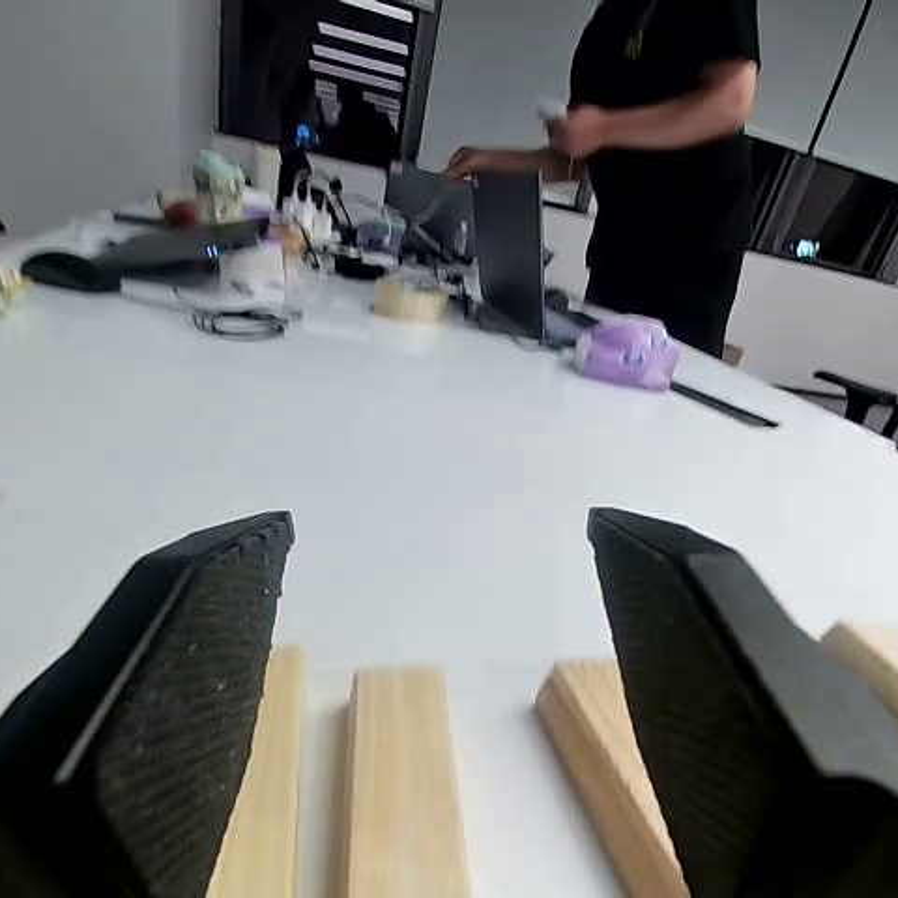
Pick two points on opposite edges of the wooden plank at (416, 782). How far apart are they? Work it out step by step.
Real size ~ 3.3 cm
Edges: (347, 782), (455, 782)
Size in the image = 455 - 347 = 108 px
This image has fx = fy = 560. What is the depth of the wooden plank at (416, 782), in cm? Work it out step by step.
Distance = focal length * real size / size in the image = 560 * 3.3 / 108 = 17.1 cm
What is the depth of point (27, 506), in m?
0.283
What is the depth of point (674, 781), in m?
0.071
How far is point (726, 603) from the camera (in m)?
0.065
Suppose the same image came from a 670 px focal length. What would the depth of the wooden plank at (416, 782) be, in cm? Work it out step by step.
Distance = focal length * real size / size in the image = 670 * 3.3 / 108 = 20.5 cm
